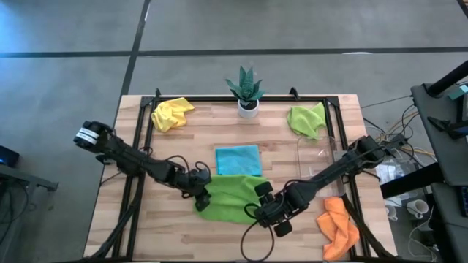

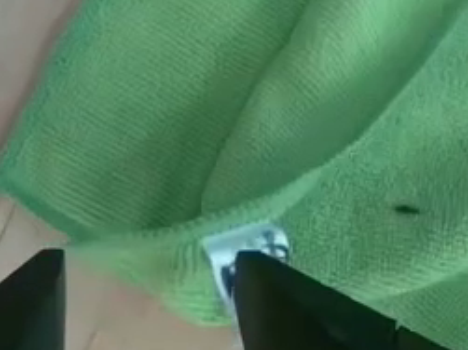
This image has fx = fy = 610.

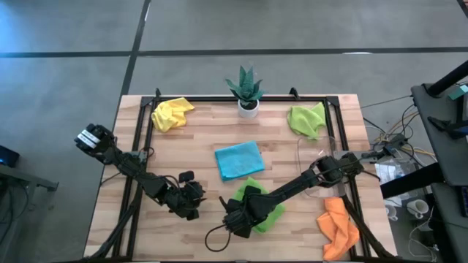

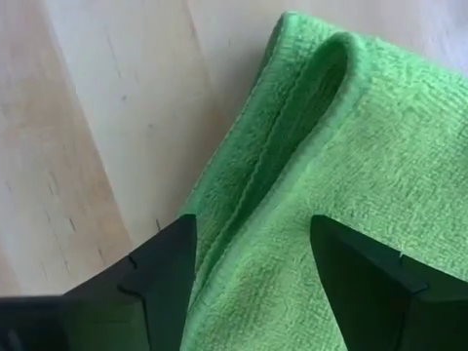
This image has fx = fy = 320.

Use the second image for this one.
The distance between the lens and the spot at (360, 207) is 211 mm.
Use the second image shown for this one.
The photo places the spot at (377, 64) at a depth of 217 mm.
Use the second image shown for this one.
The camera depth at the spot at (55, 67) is 183 mm.
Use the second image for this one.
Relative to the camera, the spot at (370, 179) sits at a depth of 213 mm.
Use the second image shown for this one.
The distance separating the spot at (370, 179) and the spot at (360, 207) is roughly 10 mm.
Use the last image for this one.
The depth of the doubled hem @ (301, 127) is 103 mm.
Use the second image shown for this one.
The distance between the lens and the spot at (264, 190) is 200 mm.
